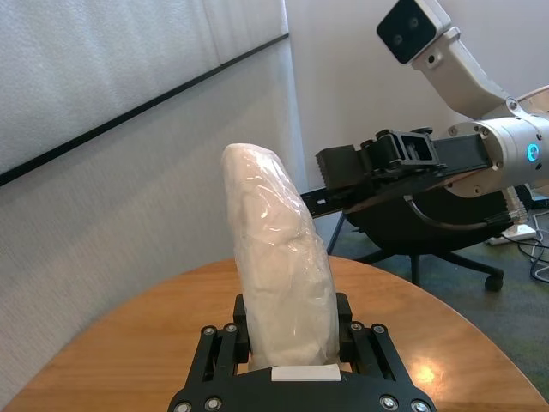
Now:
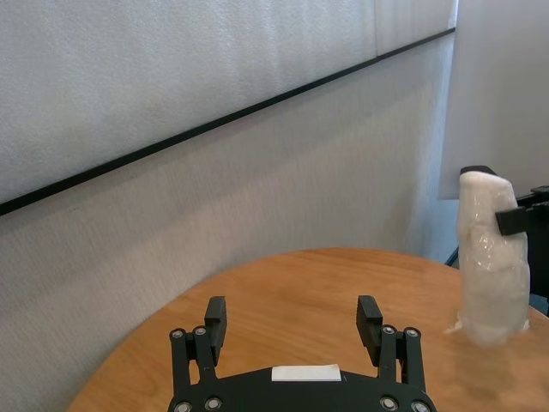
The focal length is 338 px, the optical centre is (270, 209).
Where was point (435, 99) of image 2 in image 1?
[286, 99]
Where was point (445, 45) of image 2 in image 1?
[283, 49]
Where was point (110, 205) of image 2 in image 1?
out of view
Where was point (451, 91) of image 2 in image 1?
[298, 90]
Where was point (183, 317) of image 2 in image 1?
[50, 392]
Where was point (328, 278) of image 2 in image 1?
[213, 296]
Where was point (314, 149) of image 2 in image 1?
[176, 166]
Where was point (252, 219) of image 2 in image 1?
[121, 253]
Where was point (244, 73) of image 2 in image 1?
[70, 96]
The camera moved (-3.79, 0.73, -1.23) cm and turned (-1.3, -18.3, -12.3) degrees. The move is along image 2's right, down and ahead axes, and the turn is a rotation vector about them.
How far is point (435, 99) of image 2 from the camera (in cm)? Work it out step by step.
In image 1: (286, 99)
Lens distortion: small
Corrected for the turn = (286, 99) rotated by (1.3, 18.3, 12.3) degrees = (427, 100)
Disparity in x = 427 - 435 = -8 px, too small to triangulate
Depth ≈ 105.8 cm
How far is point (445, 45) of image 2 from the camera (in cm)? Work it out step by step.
In image 1: (283, 49)
Lens distortion: small
Corrected for the turn = (283, 49) rotated by (1.3, 18.3, 12.3) degrees = (436, 45)
Disparity in x = 436 - 445 = -9 px, too small to triangulate
Depth ≈ 101.7 cm
